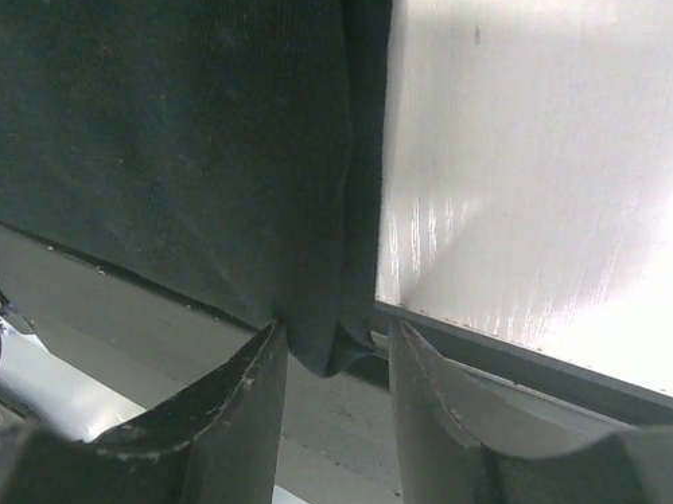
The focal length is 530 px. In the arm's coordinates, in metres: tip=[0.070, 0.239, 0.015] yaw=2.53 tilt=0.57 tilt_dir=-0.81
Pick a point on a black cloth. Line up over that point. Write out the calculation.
Black cloth: at (159, 108)
Where the gripper would land: (340, 326)
Offset right in the picture ≈ -0.053 m
Offset up in the picture ≈ 0.055 m
Picture right, in the arm's axes = (cos(yaw), sin(yaw)) = (cos(2.53), sin(2.53)) = (-0.819, 0.574)
Picture up, in the arm's axes = (-sin(yaw), cos(yaw)) = (-0.574, -0.819)
Move = offset right * picture right + offset up * picture up = -0.053 * (-0.819, 0.574) + 0.055 * (-0.574, -0.819) = (0.012, -0.075) m
Goal = tip + move = (0.070, 0.239) + (0.012, -0.075) = (0.082, 0.164) m
Length of the move = sqrt(0.012^2 + (-0.075)^2) = 0.076 m
Already lined up (within 0.02 m)? 0.076 >= 0.02, so no
